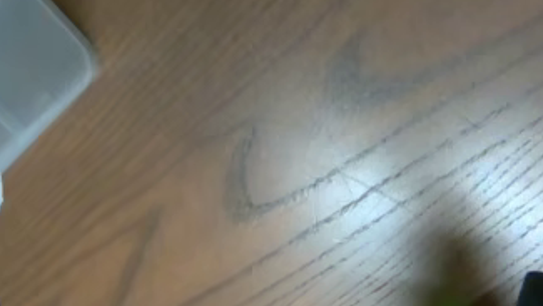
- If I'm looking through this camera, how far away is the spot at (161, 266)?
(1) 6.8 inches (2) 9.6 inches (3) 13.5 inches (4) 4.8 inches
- 3
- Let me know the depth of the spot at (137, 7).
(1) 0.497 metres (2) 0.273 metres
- 2
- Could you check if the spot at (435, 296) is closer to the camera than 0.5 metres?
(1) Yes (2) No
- 1
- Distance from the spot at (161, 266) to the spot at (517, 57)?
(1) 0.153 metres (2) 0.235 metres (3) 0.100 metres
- 2
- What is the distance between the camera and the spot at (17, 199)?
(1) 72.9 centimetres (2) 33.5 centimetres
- 2
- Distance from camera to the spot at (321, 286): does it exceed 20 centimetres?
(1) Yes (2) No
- 1
